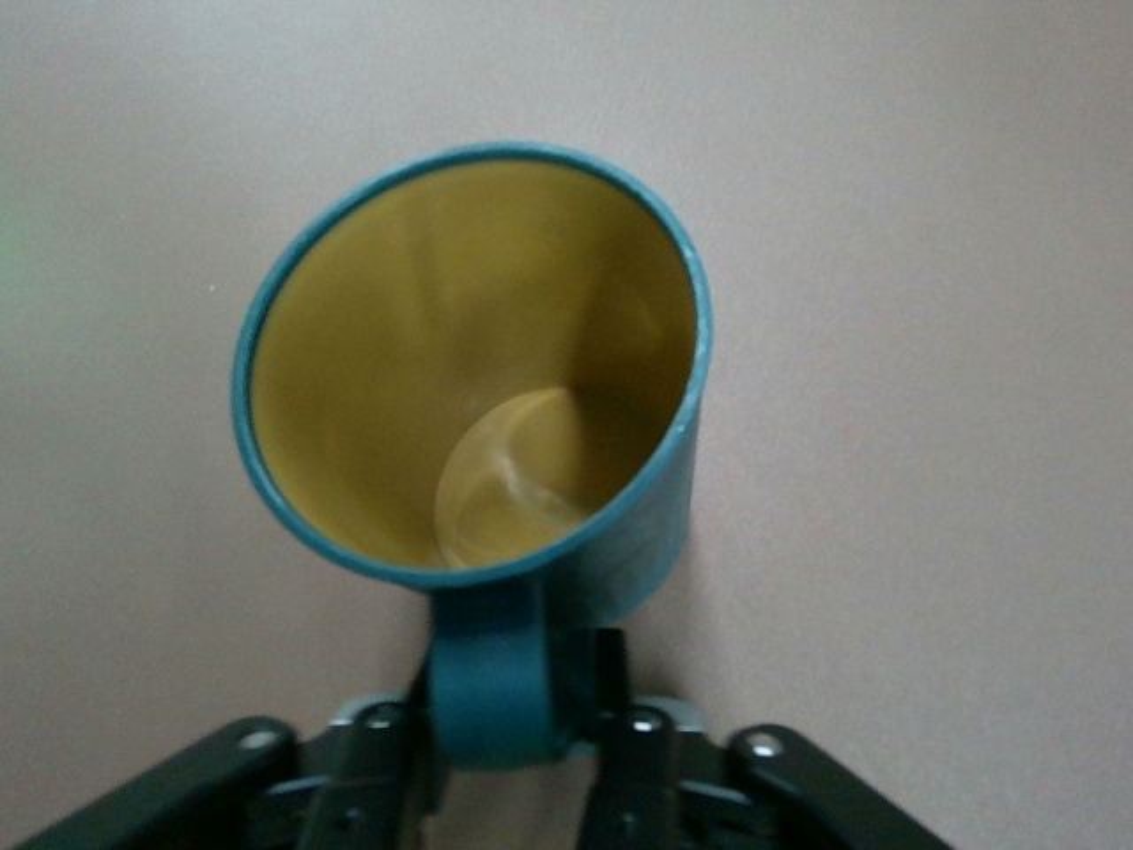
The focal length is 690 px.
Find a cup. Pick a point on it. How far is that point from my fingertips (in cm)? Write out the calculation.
Where the fingertips would meet: pixel (528, 692), depth ≈ 16.4 cm
Cup: pixel (470, 372), depth ≈ 18.6 cm
Ahead = object depth - fingertip depth = 18.6 - 16.4 = 2.2 cm
Right of the fingertips ≈ -1.7 cm
Down from the fingertips ≈ -7.8 cm
Total distance = sqrt(ahead^2 + right^2 + down^2) = sqrt(2.2^2 + (-1.7)^2 + (-7.8)^2) = 8.3 cm
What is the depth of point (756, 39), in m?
0.262
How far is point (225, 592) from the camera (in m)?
0.204
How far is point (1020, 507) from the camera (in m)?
0.181
